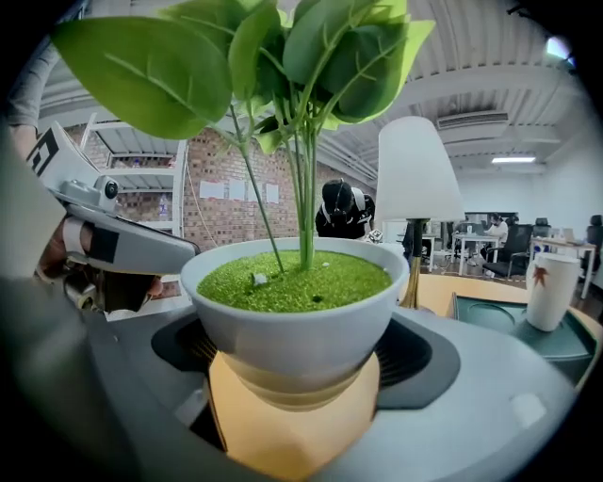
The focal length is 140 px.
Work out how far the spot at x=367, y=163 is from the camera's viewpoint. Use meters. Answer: 3.289m
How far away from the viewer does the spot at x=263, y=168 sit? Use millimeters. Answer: 2016mm
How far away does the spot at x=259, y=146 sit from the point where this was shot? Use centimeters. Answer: 194.9cm
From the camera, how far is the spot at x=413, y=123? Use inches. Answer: 6.0in
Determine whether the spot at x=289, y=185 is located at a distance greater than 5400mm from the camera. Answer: no
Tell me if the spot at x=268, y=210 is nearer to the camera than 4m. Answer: yes
